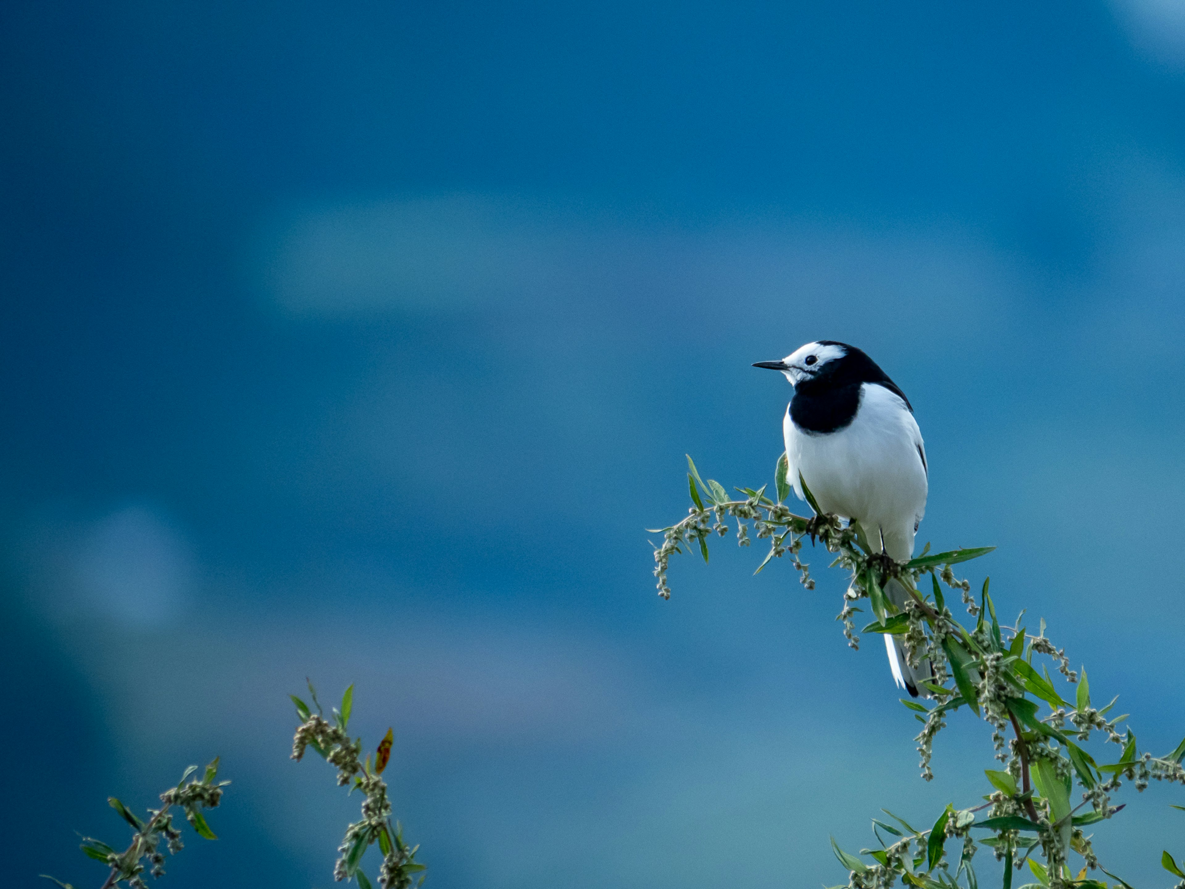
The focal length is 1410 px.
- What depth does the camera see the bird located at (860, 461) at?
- about 554 millimetres
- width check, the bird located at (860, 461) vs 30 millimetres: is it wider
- yes
